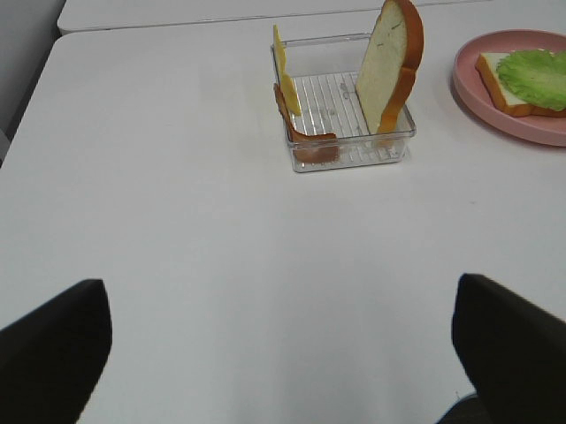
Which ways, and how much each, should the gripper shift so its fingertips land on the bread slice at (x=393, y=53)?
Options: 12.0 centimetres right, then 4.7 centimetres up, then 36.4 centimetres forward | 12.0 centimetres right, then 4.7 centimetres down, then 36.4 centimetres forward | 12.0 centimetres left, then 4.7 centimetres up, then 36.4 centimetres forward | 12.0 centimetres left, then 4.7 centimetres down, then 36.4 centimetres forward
12.0 centimetres right, then 4.7 centimetres up, then 36.4 centimetres forward
